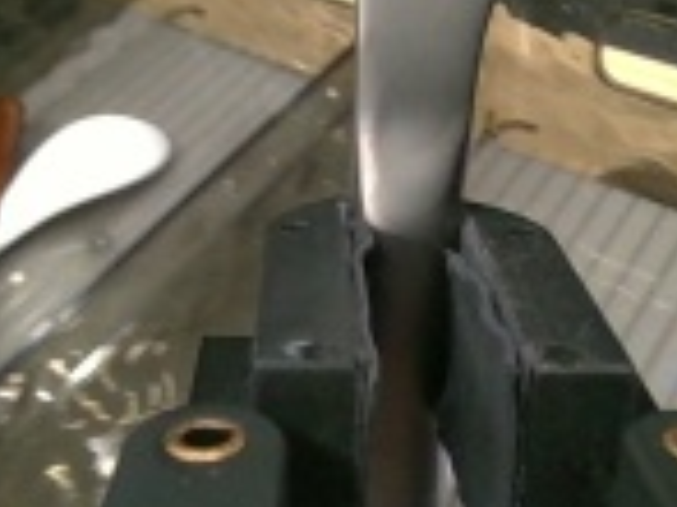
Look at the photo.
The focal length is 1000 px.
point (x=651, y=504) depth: 6.6 centimetres
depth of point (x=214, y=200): 26.1 centimetres
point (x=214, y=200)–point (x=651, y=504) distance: 20.4 centimetres
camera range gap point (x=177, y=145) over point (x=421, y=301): 28.5 centimetres
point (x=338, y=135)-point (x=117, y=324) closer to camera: point (x=117, y=324)
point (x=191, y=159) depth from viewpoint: 37.9 centimetres
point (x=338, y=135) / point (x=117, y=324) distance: 8.7 centimetres
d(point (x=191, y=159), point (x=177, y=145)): 1.1 centimetres
